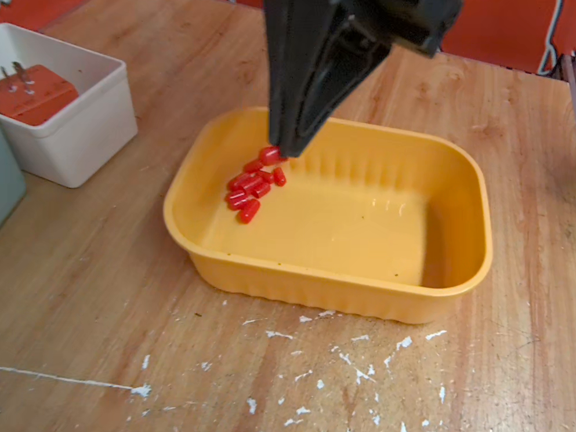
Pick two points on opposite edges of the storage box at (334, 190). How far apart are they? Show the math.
Actual span ~ 16.4 cm
Edges: (315, 306), (346, 122)
Apparent span = sqrt((346 - 315)**2 + (306 - 122)**2) = 187 px
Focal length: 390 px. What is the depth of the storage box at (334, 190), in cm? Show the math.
Depth = focal length * actual span / apparent span = 390 * 16.4 / 187 = 34.2 cm
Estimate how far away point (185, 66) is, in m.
0.502
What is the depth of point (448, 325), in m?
0.323
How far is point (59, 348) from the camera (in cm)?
28.3
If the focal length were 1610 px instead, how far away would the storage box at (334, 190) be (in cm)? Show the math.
Depth = focal length * actual span / apparent span = 1610 * 16.4 / 187 = 141.2 cm
